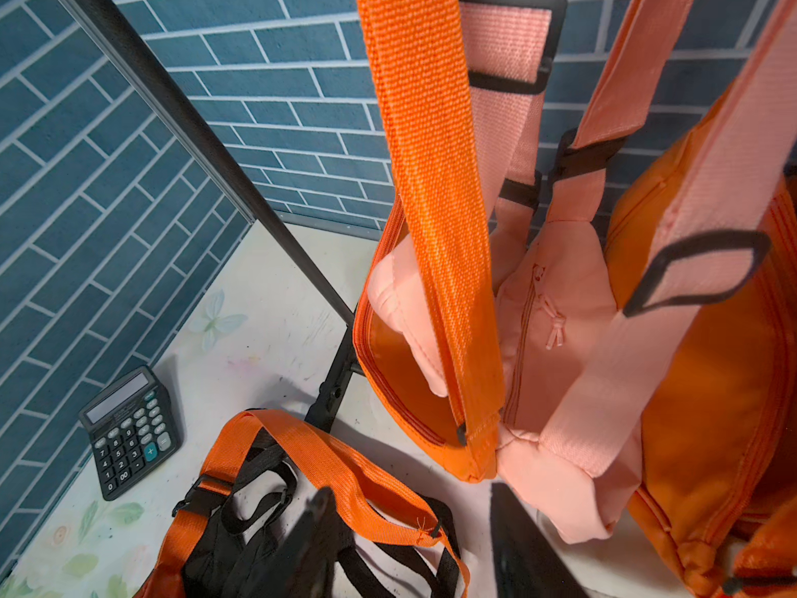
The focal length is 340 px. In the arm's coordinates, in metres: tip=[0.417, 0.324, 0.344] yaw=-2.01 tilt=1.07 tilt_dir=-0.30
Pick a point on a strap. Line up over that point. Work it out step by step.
Strap: pixel (734, 173)
Going straight down, the gripper lands at: (479, 536)
Error right in the picture ≈ 0.100 m
Error up in the picture ≈ 0.071 m
Picture right, in the arm's axes = (cos(yaw), sin(yaw)) = (cos(-2.01), sin(-2.01)) = (-0.425, -0.905)
Picture up, in the arm's axes = (-sin(yaw), cos(yaw)) = (0.905, -0.425)
Move = error right × picture right + error up × picture up = 0.100 × (-0.425, -0.905) + 0.071 × (0.905, -0.425) = (0.022, -0.121) m
Goal = tip + move = (0.417, 0.324) + (0.022, -0.121) = (0.439, 0.203) m
Length of the move = √(0.022² + (-0.121)²) = 0.123 m
Already lined up (within 0.02 m)? 0.123 ≥ 0.02, so no
